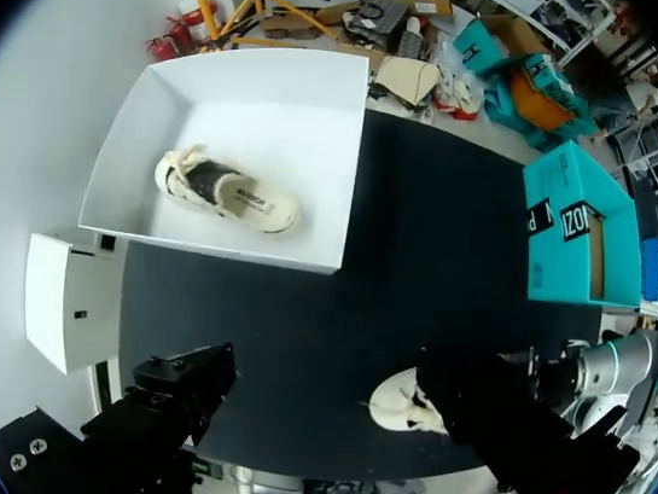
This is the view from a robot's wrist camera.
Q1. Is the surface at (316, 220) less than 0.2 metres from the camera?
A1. no

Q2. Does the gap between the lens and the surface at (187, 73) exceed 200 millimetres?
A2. yes

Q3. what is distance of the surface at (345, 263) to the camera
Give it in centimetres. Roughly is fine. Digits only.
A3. 38

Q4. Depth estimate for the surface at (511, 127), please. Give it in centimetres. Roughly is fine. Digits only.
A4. 128

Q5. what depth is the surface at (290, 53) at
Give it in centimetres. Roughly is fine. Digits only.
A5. 29

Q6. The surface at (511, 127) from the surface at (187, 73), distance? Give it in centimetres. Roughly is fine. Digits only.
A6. 186

